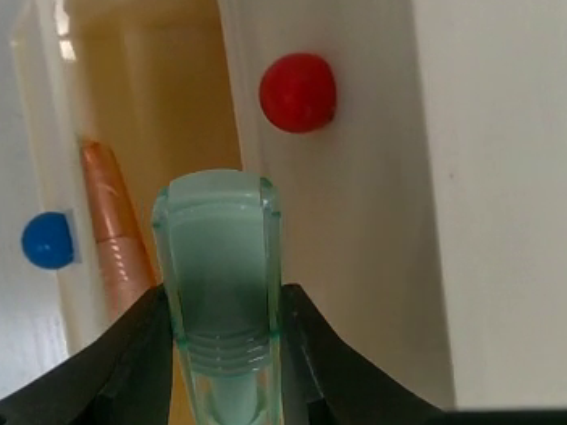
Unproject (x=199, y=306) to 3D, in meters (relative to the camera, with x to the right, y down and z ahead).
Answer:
(-0.018, 0.020, 0.135)

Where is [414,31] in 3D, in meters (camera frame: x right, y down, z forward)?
(0.024, -0.034, 0.122)

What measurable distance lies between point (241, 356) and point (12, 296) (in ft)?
0.696

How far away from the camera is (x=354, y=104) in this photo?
5.58 inches

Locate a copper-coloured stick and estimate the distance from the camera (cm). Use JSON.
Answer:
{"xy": [113, 230], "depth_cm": 18.0}

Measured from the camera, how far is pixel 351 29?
138mm

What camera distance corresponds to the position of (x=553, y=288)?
5.62 inches

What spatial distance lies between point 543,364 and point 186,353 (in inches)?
3.10

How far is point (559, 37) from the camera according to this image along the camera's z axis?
0.139m

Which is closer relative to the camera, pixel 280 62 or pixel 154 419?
pixel 154 419

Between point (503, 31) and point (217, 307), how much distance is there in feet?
0.267

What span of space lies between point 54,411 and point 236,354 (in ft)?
0.216

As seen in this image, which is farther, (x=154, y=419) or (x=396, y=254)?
(x=396, y=254)

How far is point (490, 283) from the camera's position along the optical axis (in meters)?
0.134

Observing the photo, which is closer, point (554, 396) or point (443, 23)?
point (443, 23)

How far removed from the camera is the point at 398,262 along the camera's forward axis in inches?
5.47

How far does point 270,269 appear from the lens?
0.135m

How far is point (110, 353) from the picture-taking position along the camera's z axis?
10.0cm
